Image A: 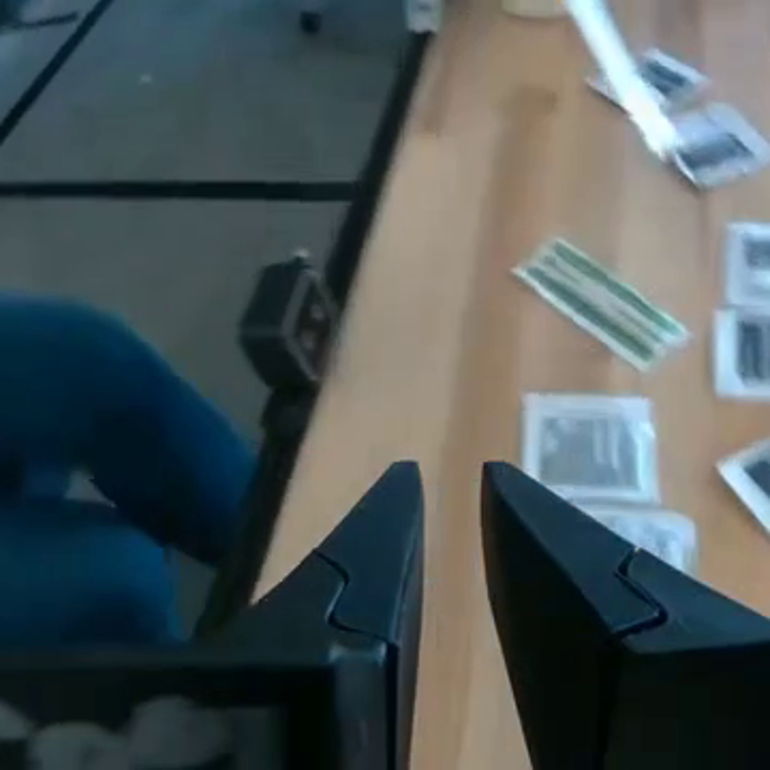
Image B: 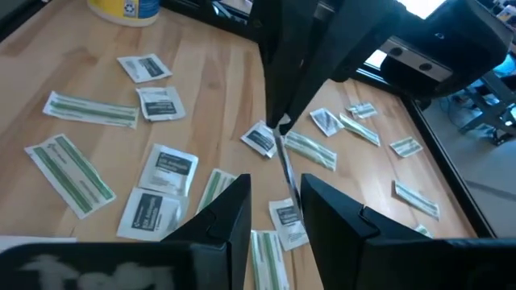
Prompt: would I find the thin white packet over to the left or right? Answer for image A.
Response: right

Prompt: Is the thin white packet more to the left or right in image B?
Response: left

